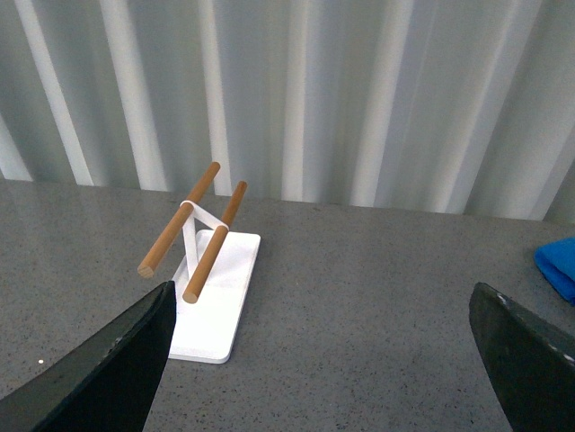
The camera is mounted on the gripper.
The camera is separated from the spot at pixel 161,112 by six hundred forty-eight millimetres.
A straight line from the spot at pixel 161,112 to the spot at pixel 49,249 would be two hundred ninety-four millimetres long.
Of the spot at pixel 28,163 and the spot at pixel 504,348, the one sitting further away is the spot at pixel 28,163.
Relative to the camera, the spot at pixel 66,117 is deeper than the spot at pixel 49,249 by ninety-six millimetres.
